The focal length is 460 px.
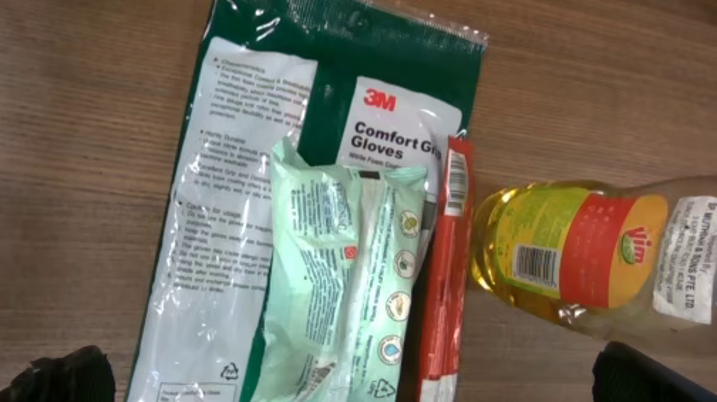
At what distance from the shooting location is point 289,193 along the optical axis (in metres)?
0.190

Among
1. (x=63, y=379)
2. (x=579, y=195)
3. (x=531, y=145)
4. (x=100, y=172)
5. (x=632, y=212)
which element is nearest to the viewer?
(x=63, y=379)

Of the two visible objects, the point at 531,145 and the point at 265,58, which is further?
the point at 531,145

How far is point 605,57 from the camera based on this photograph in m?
0.277

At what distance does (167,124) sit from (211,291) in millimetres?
82

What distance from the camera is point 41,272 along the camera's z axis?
204mm

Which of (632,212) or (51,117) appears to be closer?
(632,212)

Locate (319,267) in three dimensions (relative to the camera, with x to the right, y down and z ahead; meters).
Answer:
(-0.016, 0.028, 0.189)

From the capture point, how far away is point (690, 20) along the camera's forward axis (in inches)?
11.54

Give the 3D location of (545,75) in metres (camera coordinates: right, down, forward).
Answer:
(0.108, -0.072, 0.267)

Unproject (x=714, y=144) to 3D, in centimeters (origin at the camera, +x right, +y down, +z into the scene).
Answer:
(23.0, -3.7, 29.7)

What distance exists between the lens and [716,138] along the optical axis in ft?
0.975

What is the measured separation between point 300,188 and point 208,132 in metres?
0.053

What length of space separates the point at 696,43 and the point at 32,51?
1.224 feet

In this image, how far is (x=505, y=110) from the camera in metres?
0.260

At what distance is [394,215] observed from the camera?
20.8 cm

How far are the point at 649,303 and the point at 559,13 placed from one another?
0.187m

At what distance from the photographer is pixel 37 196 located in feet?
0.669

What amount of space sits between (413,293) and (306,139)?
9.4 centimetres

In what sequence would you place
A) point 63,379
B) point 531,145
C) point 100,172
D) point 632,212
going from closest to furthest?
1. point 63,379
2. point 632,212
3. point 100,172
4. point 531,145

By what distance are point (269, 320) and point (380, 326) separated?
51mm

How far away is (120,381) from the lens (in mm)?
93

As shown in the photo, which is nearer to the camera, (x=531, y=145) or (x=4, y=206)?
(x=4, y=206)
